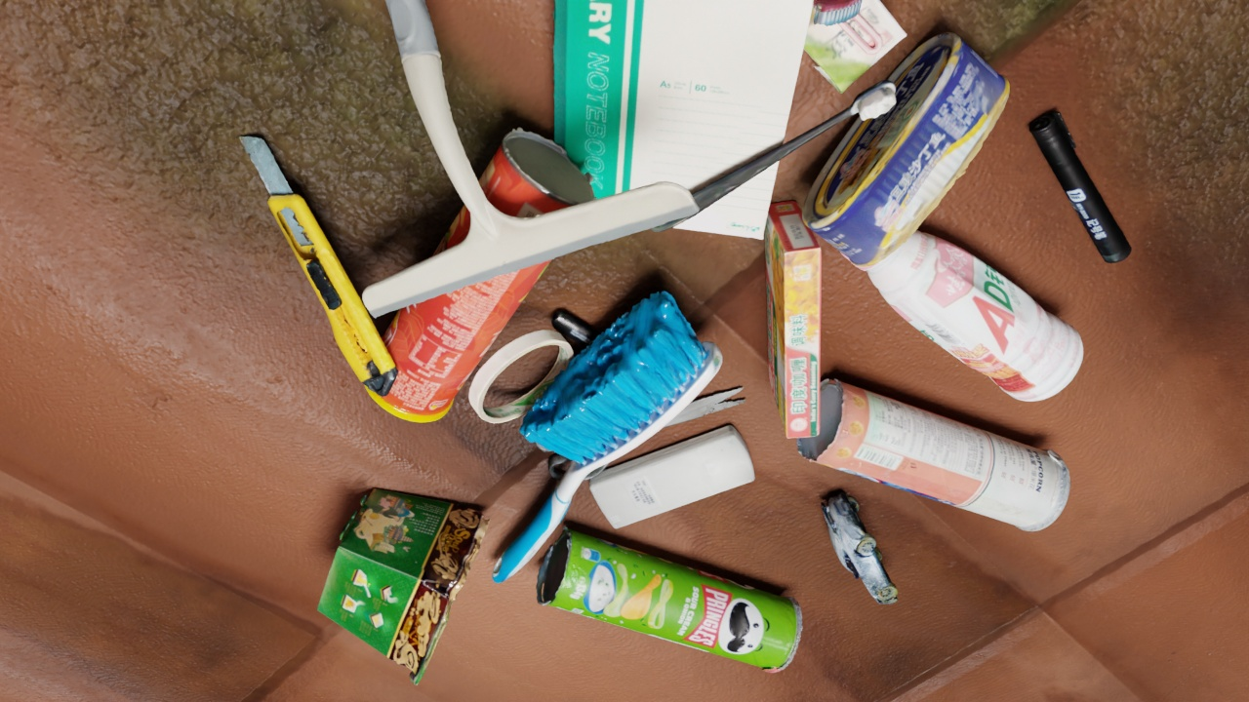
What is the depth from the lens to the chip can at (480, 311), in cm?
60.9
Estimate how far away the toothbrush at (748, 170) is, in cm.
57.0
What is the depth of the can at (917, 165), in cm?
57.2
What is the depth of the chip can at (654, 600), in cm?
80.6
